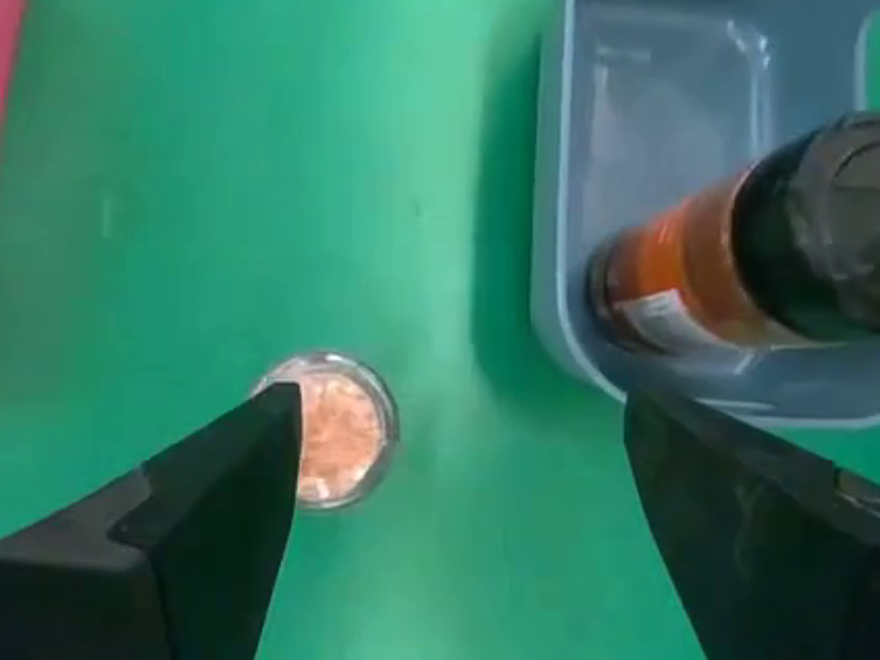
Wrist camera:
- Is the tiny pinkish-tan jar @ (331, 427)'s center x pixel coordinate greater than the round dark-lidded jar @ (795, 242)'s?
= no
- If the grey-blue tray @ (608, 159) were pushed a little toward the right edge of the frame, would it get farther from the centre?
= yes
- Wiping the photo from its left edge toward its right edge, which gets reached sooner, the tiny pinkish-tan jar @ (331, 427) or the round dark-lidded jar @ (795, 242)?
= the tiny pinkish-tan jar
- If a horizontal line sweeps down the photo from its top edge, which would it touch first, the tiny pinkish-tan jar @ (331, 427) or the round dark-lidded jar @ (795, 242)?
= the round dark-lidded jar
